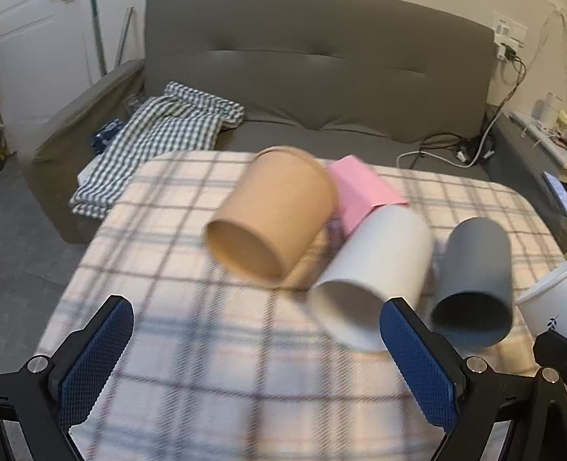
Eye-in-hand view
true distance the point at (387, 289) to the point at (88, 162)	831 mm
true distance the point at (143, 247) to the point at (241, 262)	97 mm
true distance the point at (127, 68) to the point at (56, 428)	1078 mm
